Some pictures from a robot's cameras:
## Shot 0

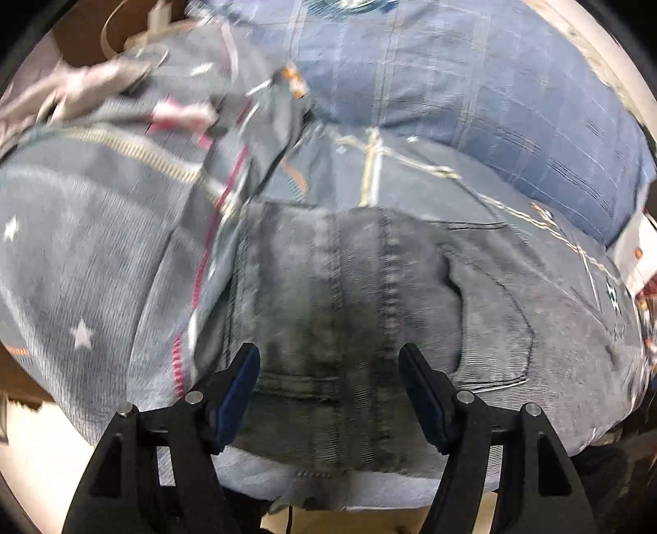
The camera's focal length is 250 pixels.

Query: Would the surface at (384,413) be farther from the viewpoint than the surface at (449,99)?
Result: no
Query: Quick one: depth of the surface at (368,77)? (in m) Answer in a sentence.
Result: The depth of the surface at (368,77) is 0.297 m.
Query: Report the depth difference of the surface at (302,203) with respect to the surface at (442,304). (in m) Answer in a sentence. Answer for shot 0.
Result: The offset in depth of the surface at (302,203) relative to the surface at (442,304) is 0.066 m.
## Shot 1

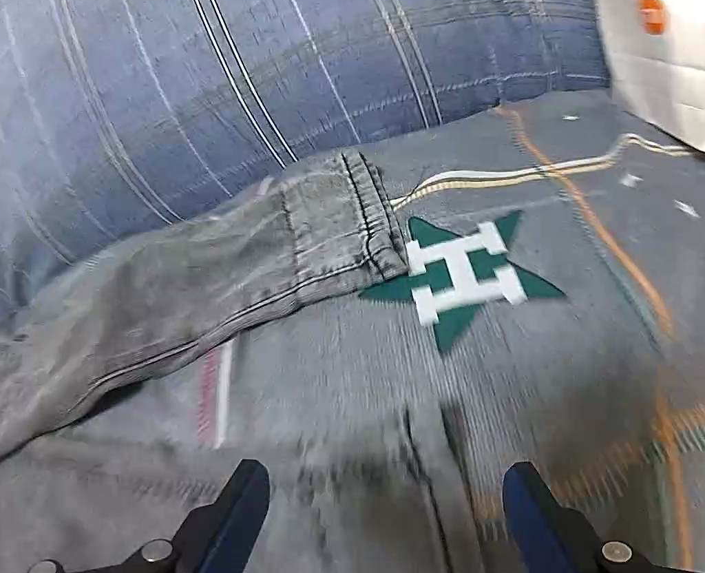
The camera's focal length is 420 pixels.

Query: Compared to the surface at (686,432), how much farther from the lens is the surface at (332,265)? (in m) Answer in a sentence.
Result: The front-to-back separation from the surface at (686,432) back to the surface at (332,265) is 0.112 m.
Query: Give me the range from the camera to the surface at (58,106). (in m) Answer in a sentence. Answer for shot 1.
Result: The depth of the surface at (58,106) is 0.340 m.
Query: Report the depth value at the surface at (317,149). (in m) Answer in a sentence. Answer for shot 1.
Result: The surface at (317,149) sits 0.404 m from the camera.
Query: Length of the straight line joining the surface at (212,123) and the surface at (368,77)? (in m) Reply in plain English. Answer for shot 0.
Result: Straight-line distance, the surface at (212,123) to the surface at (368,77): 0.268 m.
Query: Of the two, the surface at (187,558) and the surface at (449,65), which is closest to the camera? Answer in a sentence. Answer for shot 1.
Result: Between the surface at (187,558) and the surface at (449,65), the one more in the foreground is the surface at (187,558).
